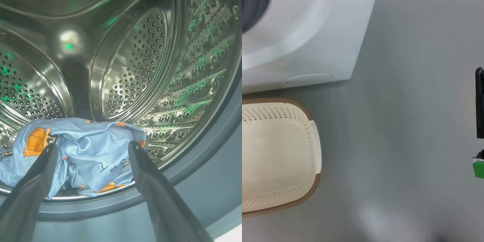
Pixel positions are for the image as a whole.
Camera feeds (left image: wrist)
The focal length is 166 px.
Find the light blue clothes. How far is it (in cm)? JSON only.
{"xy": [84, 158], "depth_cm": 17.8}
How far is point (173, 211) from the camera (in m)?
0.06
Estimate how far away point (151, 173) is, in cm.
7.9
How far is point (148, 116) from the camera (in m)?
0.44
